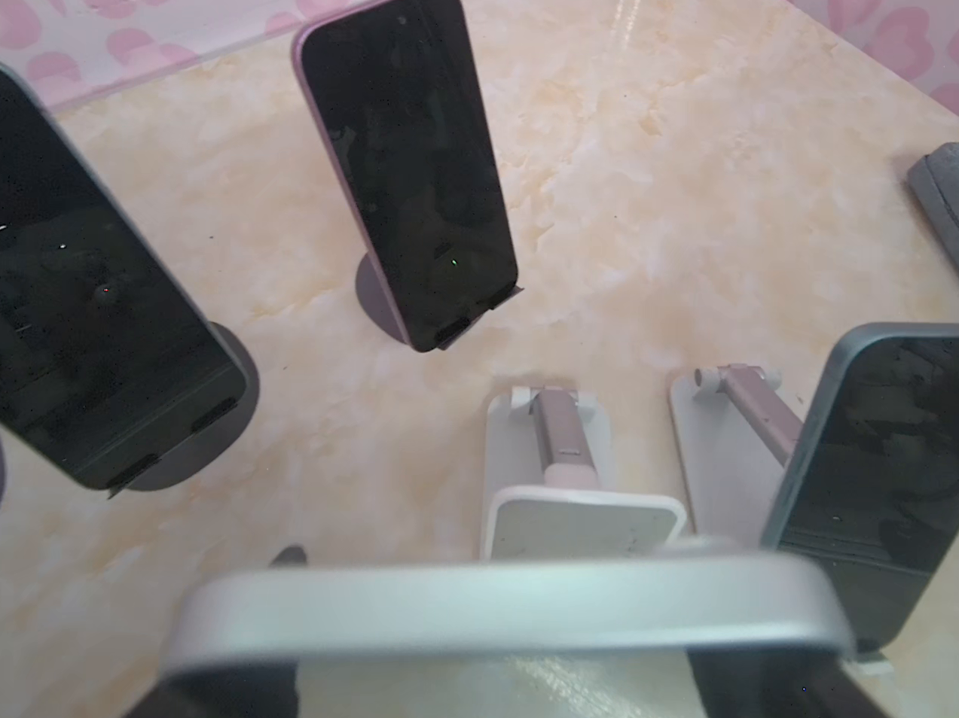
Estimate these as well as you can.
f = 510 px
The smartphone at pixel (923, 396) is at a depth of 0.159 m.
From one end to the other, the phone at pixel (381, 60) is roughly 0.143 m.
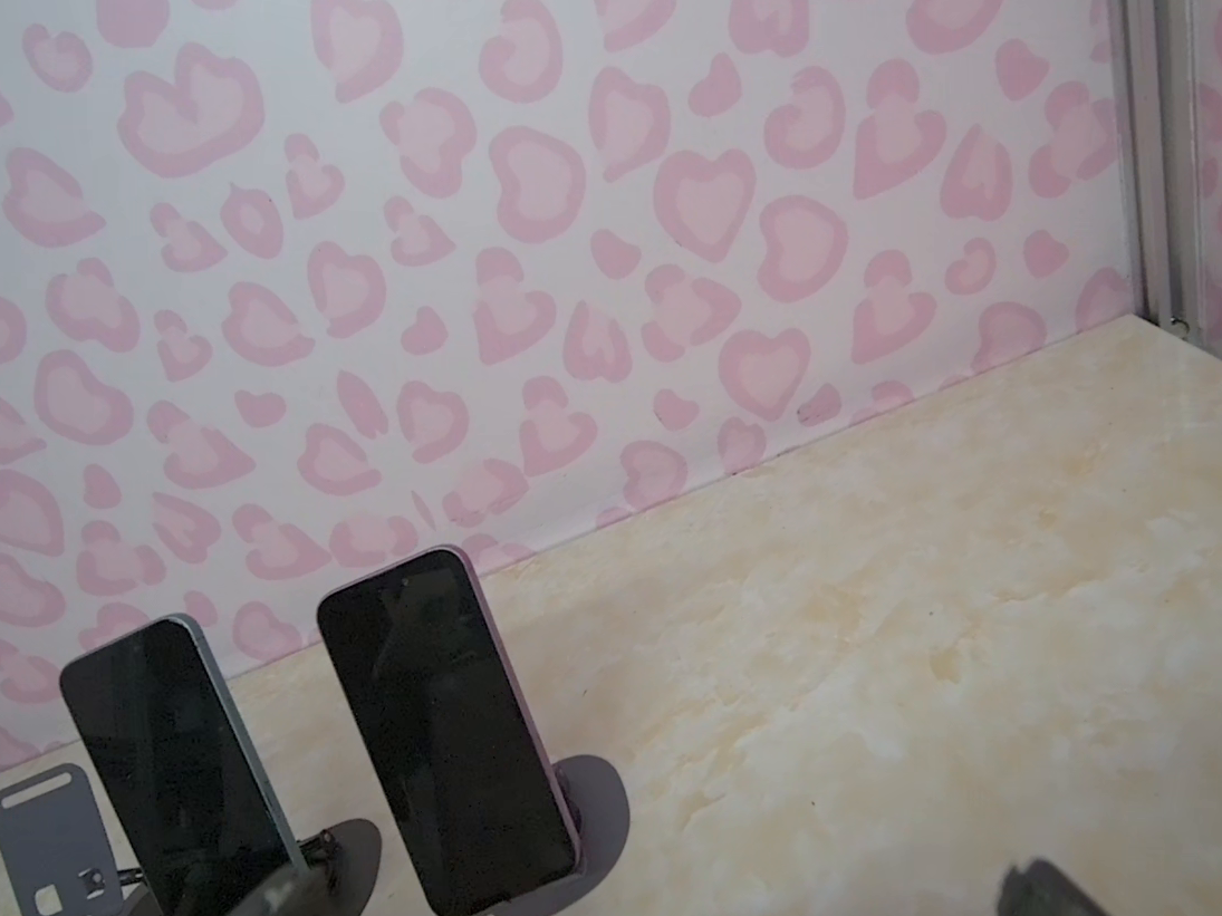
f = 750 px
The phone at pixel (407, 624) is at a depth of 0.320 m.
